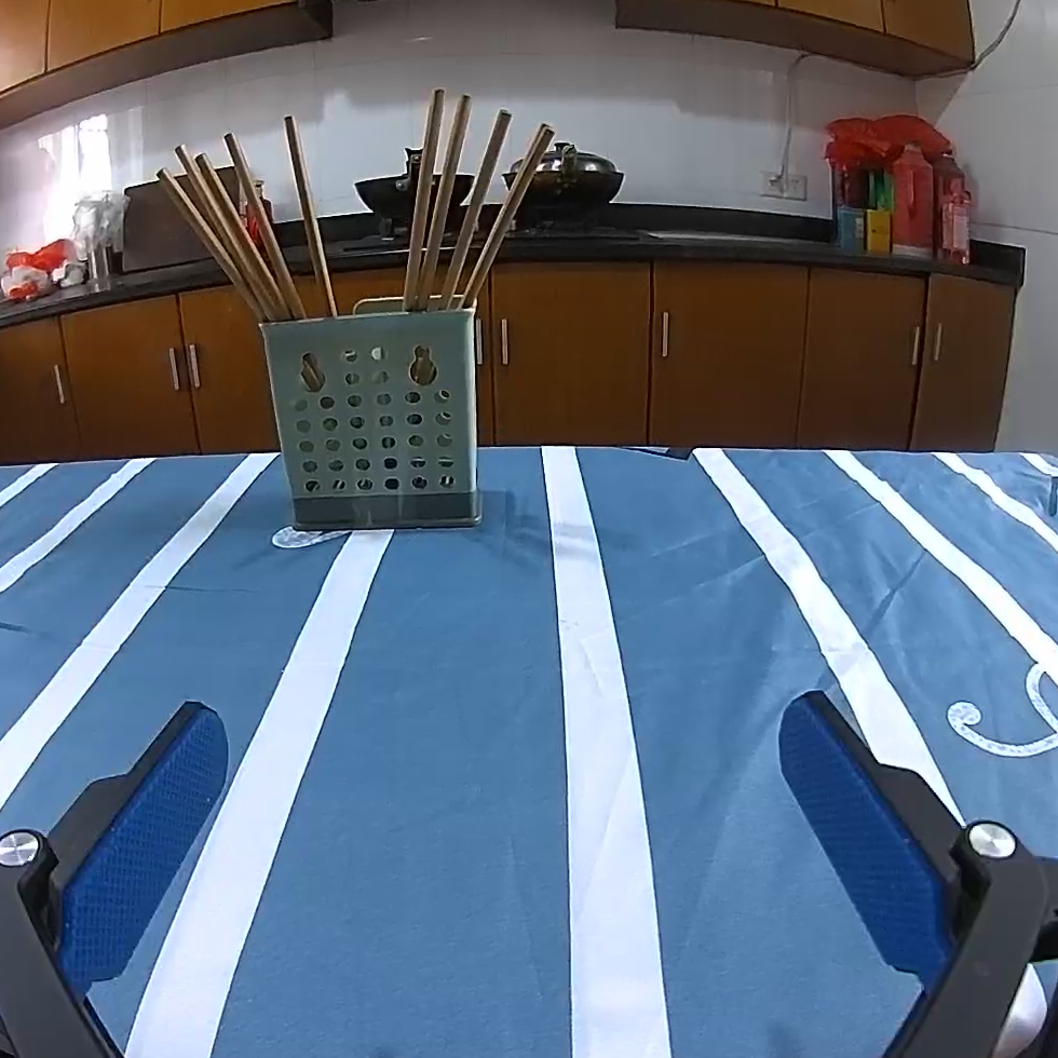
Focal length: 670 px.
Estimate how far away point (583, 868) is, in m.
0.201
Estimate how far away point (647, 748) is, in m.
0.252
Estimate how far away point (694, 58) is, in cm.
169.6
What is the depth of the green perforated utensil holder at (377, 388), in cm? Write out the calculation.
Actual size: about 12.8 cm
Edges: (276, 417), (475, 411)
Size in pixels = sqrt((475 - 276)^2 + (417 - 411)^2) = 199 px
Distance = focal length * actual size / size in pixels = 670 * 12.8 / 199 = 43.1 cm
